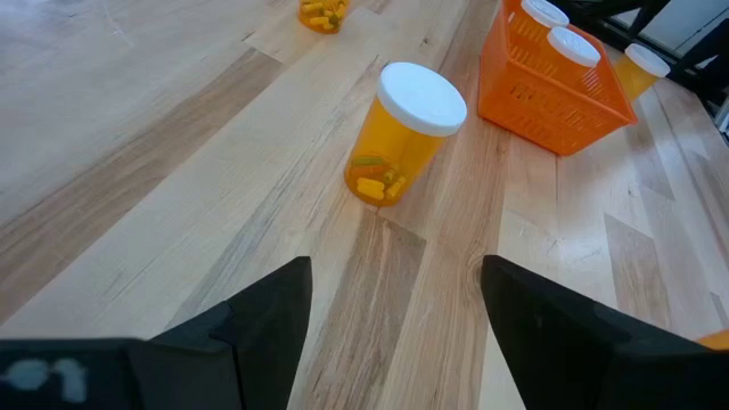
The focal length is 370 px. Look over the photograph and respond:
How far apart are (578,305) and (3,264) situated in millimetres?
182

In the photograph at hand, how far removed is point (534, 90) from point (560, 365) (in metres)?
0.25

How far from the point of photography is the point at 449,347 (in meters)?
0.17

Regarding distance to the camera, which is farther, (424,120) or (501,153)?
(501,153)

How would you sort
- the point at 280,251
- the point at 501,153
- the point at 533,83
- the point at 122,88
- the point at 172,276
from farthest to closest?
1. the point at 501,153
2. the point at 533,83
3. the point at 122,88
4. the point at 280,251
5. the point at 172,276

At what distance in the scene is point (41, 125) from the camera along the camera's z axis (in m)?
0.17

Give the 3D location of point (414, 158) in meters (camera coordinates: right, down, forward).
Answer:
(0.023, -0.025, 0.183)

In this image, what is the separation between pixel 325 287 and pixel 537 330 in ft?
0.36

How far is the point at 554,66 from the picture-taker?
0.31 meters

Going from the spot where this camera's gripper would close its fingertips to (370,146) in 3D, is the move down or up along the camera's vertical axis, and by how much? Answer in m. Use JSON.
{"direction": "up", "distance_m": 0.051}

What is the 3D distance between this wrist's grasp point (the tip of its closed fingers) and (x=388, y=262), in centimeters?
8.3

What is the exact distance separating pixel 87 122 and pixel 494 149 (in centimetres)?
26.3

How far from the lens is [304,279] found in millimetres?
94

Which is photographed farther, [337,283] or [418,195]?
[418,195]

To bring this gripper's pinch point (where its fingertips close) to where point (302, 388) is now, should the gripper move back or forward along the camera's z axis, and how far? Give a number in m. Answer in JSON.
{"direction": "forward", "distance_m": 0.033}

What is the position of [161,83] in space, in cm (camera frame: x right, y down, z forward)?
(-11.8, -7.2, 21.0)

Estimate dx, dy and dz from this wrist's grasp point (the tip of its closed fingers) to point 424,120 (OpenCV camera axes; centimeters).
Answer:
(1.5, -5.8, 5.1)

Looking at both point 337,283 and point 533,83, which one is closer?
point 337,283

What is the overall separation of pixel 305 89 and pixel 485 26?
30.2 cm

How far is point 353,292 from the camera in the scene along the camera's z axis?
175mm

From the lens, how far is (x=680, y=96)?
0.57m

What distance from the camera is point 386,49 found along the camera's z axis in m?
0.33

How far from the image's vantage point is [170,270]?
0.497 feet

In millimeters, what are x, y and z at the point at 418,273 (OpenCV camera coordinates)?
(27, 34, 195)

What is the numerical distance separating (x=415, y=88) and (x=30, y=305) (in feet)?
0.57

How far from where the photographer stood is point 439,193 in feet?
0.78

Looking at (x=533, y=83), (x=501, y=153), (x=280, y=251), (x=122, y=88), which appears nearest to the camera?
(x=280, y=251)
